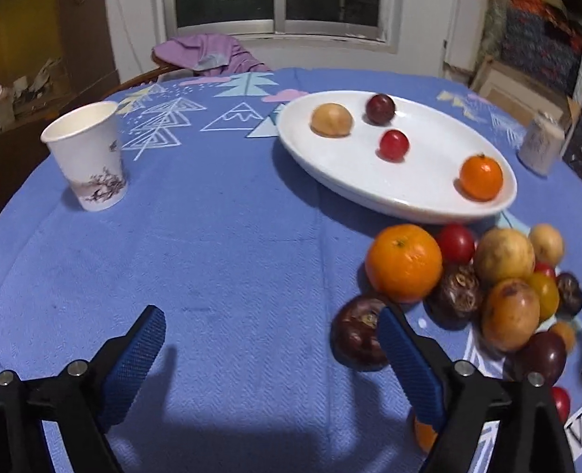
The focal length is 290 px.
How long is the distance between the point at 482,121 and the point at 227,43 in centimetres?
87.9

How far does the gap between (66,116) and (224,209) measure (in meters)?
0.182

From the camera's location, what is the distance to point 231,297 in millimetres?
168

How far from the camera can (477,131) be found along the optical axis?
1.262 ft

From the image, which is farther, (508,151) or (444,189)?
(508,151)

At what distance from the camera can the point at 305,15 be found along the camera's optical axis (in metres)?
1.110

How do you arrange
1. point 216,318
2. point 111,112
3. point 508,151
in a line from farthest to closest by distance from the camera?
point 508,151
point 111,112
point 216,318

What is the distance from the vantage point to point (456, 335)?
153 mm

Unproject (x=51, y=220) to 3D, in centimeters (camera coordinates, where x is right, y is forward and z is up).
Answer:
(-22.5, 20.2, 1.5)

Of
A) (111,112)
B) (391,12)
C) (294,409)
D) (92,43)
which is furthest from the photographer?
(391,12)

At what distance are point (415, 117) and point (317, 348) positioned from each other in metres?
0.331

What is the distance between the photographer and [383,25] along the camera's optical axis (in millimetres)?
1140

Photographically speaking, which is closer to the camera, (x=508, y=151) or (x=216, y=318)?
(x=216, y=318)

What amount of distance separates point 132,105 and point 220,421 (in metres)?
0.482

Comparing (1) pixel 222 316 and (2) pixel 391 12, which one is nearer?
(1) pixel 222 316

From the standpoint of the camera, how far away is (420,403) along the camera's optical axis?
0.235 feet

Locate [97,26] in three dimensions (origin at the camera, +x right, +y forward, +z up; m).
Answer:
(-0.804, 0.762, 0.901)

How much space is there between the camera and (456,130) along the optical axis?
0.312 meters

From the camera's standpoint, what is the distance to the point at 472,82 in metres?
1.218

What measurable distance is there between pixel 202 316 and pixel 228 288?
25 mm

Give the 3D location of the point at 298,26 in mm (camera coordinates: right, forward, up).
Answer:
(54, 1140, 1027)

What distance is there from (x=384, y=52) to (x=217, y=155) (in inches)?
52.72

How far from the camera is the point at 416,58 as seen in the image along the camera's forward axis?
1189mm
